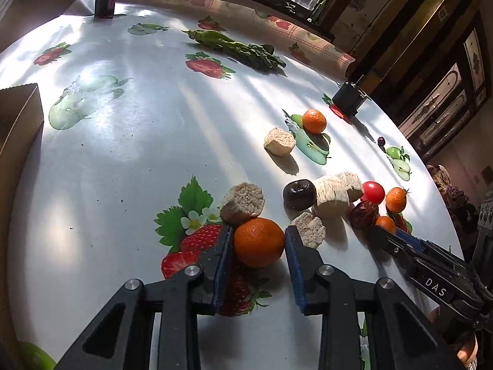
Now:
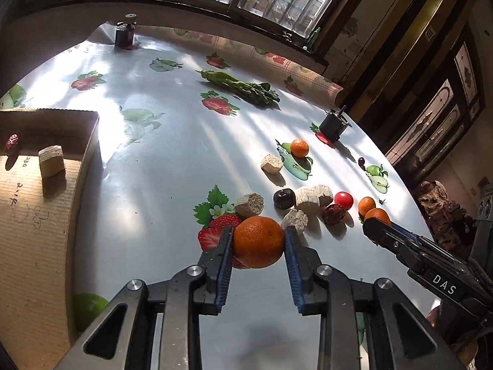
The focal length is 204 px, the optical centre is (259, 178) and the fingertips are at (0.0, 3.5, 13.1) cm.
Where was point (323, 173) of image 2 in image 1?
[344, 154]
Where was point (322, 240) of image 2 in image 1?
[348, 251]
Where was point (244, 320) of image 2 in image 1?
out of view
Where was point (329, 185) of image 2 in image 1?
[356, 172]
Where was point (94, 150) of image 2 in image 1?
[34, 135]
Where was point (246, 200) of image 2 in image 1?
[232, 196]
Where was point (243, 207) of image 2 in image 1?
[229, 208]
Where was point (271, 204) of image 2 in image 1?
[279, 202]
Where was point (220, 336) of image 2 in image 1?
out of view
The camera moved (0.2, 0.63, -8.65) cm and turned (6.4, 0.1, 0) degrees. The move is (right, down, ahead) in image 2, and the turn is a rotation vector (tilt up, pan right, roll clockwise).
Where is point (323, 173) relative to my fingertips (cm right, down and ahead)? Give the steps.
Same point in image 1: (344, 154)
Lens distortion: too large to triangulate
Depth by eye ≈ 35.6 cm
Right of the camera ≈ 11.6 cm
Down from the camera ≈ -0.9 cm
Offset = (right, down, depth) - fingertips = (11.6, -0.9, 35.6) - (0.0, 3.5, 13.1) = (11.6, -4.4, 22.5) cm
If I closed now, would that point be between the fingertips? no
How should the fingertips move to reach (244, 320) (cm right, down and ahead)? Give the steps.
Same point in image 1: out of view, so can't triangulate
Depth by eye ≈ 14.1 cm
Right of the camera ≈ -1.3 cm
Down from the camera ≈ 12.0 cm
Offset = (right, down, depth) - fingertips = (-1.3, 12.0, 14.1) - (0.0, 3.5, 13.1) = (-1.3, 8.5, 1.0) cm
If I closed now, would that point be between the fingertips? no
